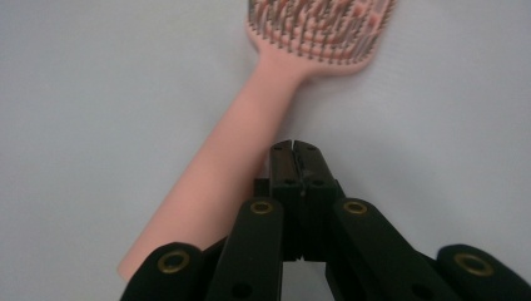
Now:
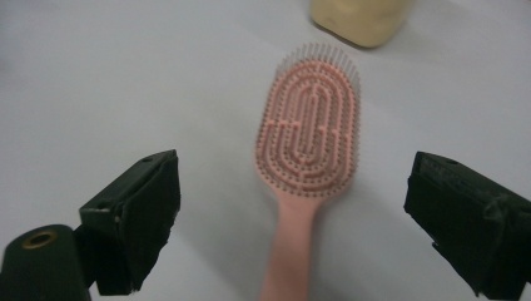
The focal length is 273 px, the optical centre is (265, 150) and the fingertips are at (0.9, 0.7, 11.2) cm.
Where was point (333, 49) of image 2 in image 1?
out of view
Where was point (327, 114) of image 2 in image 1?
out of view
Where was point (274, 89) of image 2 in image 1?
out of view
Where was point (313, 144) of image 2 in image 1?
[327, 10]
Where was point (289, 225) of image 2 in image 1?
[265, 77]
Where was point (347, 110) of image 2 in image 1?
out of view
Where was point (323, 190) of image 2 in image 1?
[324, 57]
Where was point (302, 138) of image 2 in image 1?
[315, 2]
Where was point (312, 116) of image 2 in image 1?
out of view
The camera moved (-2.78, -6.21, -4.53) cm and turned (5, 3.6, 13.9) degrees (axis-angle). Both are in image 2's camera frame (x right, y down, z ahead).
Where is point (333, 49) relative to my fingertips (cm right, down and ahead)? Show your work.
Same point in image 1: out of view, so can't triangulate
Estimated depth ≈ 25.6 cm
Right of the camera = (x - centre x) · depth / focal length = (333 - 265) · 25.6 / 273 = 6.4 cm
Down from the camera = (y - centre y) · depth / focal length = (49 - 150) · 25.6 / 273 = -9.5 cm
Offset = (right, down, depth) - fingertips = (6.4, -9.5, 25.6) - (0.9, 0.7, 11.2) = (5.5, -10.2, 14.4) cm
Between the fingers? no
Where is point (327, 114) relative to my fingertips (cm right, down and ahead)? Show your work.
Same point in image 1: out of view, so can't triangulate
Estimated depth ≈ 21.1 cm
Right of the camera = (x - centre x) · depth / focal length = (327 - 265) · 21.1 / 273 = 4.8 cm
Down from the camera = (y - centre y) · depth / focal length = (114 - 150) · 21.1 / 273 = -2.8 cm
Offset = (right, down, depth) - fingertips = (4.8, -2.8, 21.1) - (0.9, 0.7, 11.2) = (3.9, -3.5, 9.9) cm
Between the fingers? no
